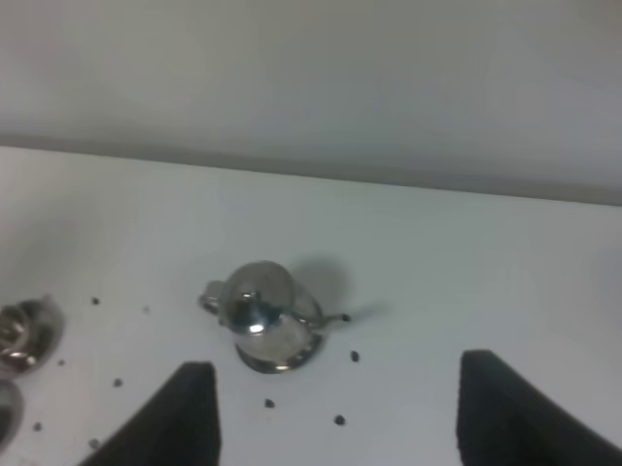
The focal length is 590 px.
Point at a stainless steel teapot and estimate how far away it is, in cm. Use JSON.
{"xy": [273, 316], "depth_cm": 50.7}
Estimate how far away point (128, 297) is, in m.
0.66
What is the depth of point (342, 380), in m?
0.56
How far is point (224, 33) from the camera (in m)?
0.58
